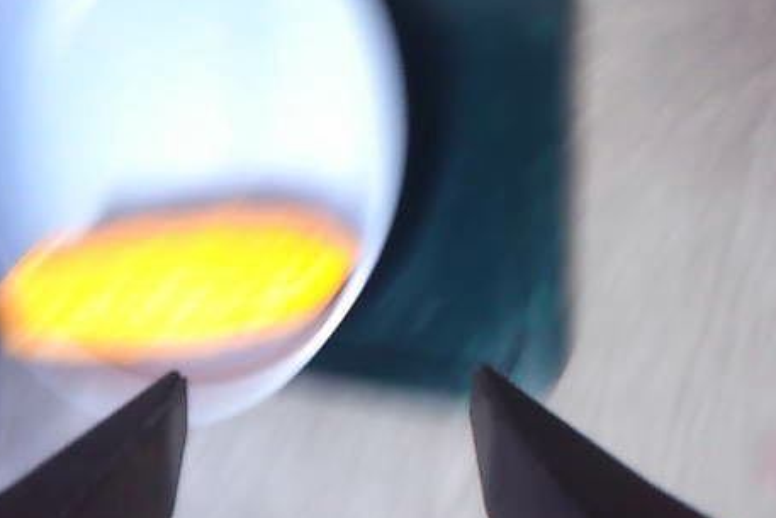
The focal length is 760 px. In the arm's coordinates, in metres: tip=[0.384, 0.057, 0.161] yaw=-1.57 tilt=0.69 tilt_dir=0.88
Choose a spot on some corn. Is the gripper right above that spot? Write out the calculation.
Corn: at (179, 281)
Going straight down, the gripper lands at: (554, 328)
Error right in the picture: about -0.108 m
Error up in the picture: about 0.011 m
Picture right, in the arm's axes = (cos(yaw), sin(yaw)) = (cos(-1.57), sin(-1.57)) = (0.001, -1.000)
Picture up, in the arm's axes = (-sin(yaw), cos(yaw)) = (1.000, 0.001)
Move = error right * picture right + error up * picture up = -0.108 * (0.001, -1.000) + 0.011 * (1.000, 0.001) = (0.011, 0.108) m
New position = tip + move = (0.384, 0.057) + (0.011, 0.108) = (0.395, 0.165) m
Length of the move = sqrt(0.011^2 + 0.108^2) = 0.109 m
Lined up (within 0.02 m)? 0.109 >= 0.02, so no
